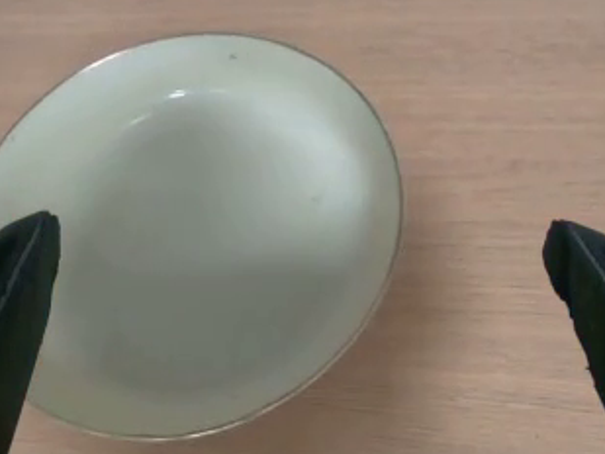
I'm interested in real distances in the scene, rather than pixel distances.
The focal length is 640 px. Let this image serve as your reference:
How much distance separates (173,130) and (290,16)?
74 millimetres

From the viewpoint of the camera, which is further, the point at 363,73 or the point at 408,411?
the point at 363,73

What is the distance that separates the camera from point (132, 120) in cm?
24.1

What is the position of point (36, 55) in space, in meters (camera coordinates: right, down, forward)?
(-0.115, -0.074, 0.271)

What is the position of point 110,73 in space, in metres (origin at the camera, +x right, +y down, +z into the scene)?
(-0.069, -0.055, 0.227)

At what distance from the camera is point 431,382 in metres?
0.187

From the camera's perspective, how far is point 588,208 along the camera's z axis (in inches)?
8.46

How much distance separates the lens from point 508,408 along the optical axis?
18.2 centimetres

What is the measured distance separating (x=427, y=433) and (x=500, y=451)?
19 millimetres

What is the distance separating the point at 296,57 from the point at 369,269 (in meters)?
0.078

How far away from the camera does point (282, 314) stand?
0.658 feet

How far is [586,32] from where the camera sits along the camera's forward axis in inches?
10.07

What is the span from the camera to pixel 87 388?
0.190 meters

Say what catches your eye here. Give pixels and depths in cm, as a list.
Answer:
- shallow cream bowl (204, 194): 22.6 cm

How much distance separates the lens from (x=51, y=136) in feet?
0.709

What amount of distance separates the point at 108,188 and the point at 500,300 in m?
0.139

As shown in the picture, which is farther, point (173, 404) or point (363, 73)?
point (363, 73)
